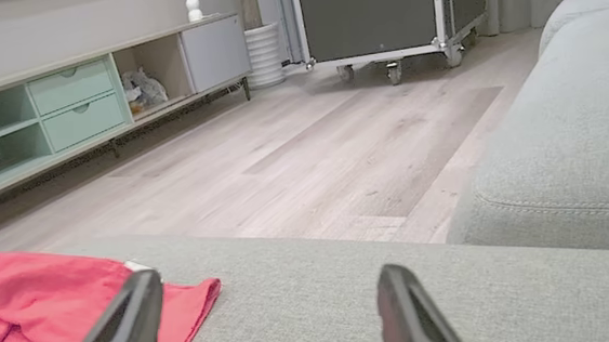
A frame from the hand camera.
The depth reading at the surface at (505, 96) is 2.1 metres.
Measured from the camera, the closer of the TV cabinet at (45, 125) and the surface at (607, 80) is the surface at (607, 80).
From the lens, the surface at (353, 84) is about 2.9 metres away.
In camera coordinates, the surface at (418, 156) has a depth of 1.7 metres.
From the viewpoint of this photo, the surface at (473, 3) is 3.0 metres away.
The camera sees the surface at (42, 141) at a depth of 2.1 metres.
